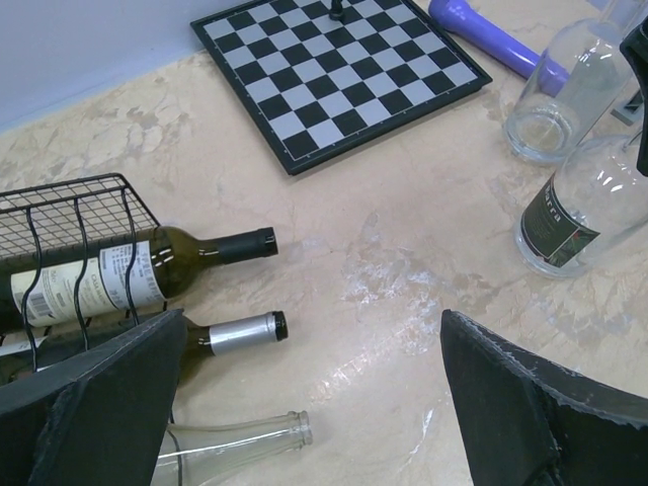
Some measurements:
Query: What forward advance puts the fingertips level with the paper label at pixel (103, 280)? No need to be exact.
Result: Roughly 16 cm
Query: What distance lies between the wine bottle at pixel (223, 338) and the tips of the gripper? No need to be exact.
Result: Roughly 27 cm
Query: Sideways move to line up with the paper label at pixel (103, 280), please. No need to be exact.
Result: Left 20 cm
